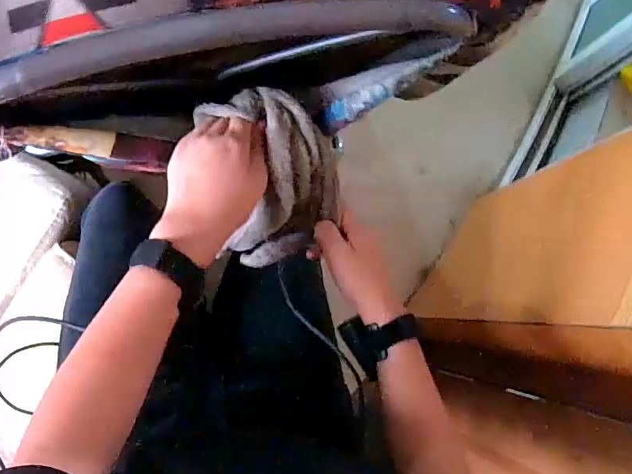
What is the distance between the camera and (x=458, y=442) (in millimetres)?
411

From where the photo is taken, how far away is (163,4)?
0.862ft

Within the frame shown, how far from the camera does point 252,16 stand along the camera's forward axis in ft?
0.951

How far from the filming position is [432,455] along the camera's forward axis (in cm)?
39.8

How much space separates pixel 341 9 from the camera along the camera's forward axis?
30.2 centimetres

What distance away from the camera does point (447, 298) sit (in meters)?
0.914

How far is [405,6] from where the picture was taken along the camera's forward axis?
312mm

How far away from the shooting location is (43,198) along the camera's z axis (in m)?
0.683
